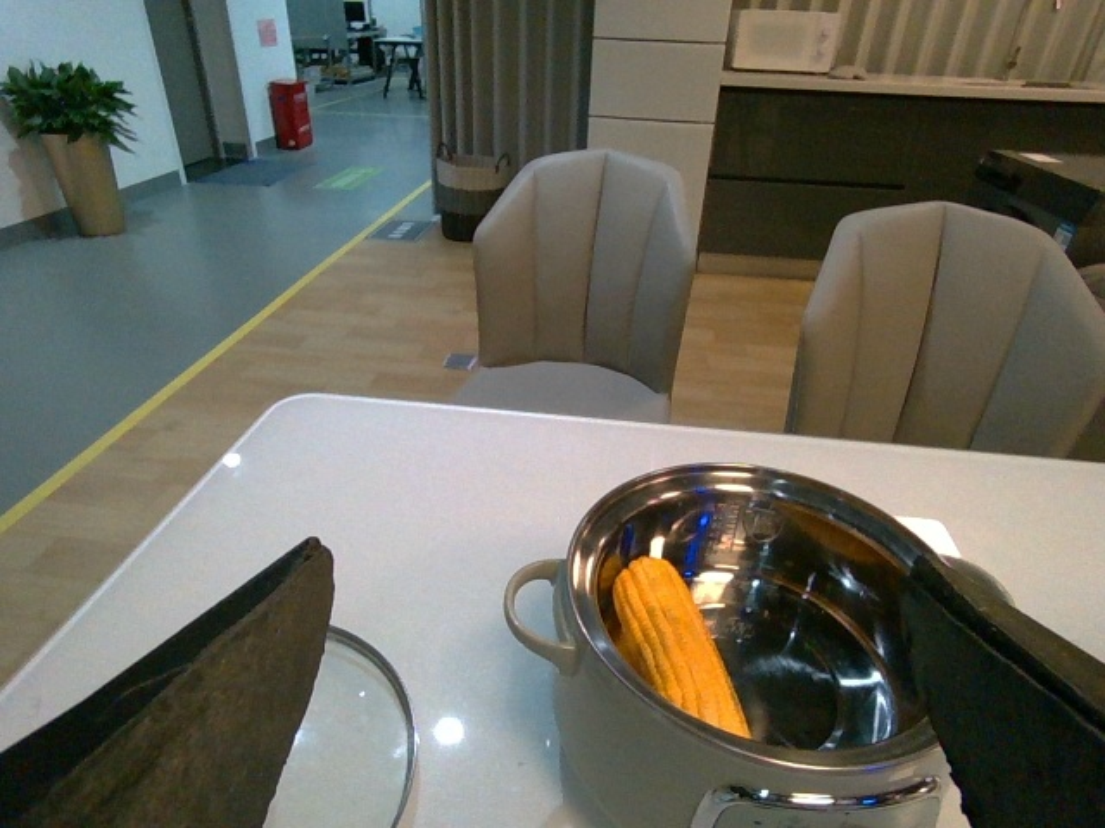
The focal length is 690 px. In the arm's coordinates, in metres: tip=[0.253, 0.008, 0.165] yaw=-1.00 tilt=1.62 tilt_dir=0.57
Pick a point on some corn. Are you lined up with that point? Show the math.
Corn: at (677, 644)
Going straight down, the gripper lands: below the image
Gap right in the image: about 0.070 m
Gap up in the image: about 0.215 m
Image right, in the arm's axes = (cos(yaw), sin(yaw)) = (cos(-1.00), sin(-1.00)) = (0.540, -0.841)
Image up, in the arm's axes = (-sin(yaw), cos(yaw)) = (0.841, 0.540)
Move = gap right * image right + gap up * image up = 0.070 * (0.540, -0.841) + 0.215 * (0.841, 0.540) = (0.219, 0.057) m
New position = tip + move = (0.253, 0.008) + (0.219, 0.057) = (0.472, 0.065) m
Distance to move = sqrt(0.219^2 + 0.057^2) = 0.226 m
Lined up (within 0.02 m)? 0.226 >= 0.02, so no
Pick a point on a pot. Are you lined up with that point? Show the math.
Pot: at (605, 759)
Going straight down, the gripper lands: below the image
Gap right in the image: about 0.028 m
Gap up in the image: about 0.168 m
Image right, in the arm's axes = (cos(yaw), sin(yaw)) = (cos(-1.00), sin(-1.00)) = (0.540, -0.841)
Image up, in the arm's axes = (-sin(yaw), cos(yaw)) = (0.841, 0.540)
Move = gap right * image right + gap up * image up = 0.028 * (0.540, -0.841) + 0.168 * (0.841, 0.540) = (0.156, 0.067) m
New position = tip + move = (0.253, 0.008) + (0.156, 0.067) = (0.409, 0.075) m
Distance to move = sqrt(0.156^2 + 0.067^2) = 0.170 m
Lined up (within 0.02 m)? 0.170 >= 0.02, so no
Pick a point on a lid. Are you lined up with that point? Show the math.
Lid: at (354, 744)
Going straight down, the gripper lands: below the image
Gap right in the image: about -0.128 m
Gap up in the image: about 0.224 m
Image right, in the arm's axes = (cos(yaw), sin(yaw)) = (cos(-1.00), sin(-1.00)) = (0.540, -0.841)
Image up, in the arm's axes = (-sin(yaw), cos(yaw)) = (0.841, 0.540)
Move = gap right * image right + gap up * image up = -0.128 * (0.540, -0.841) + 0.224 * (0.841, 0.540) = (0.119, 0.229) m
New position = tip + move = (0.253, 0.008) + (0.119, 0.229) = (0.372, 0.237) m
Distance to move = sqrt(0.119^2 + 0.229^2) = 0.258 m
Lined up (within 0.02 m)? 0.258 >= 0.02, so no
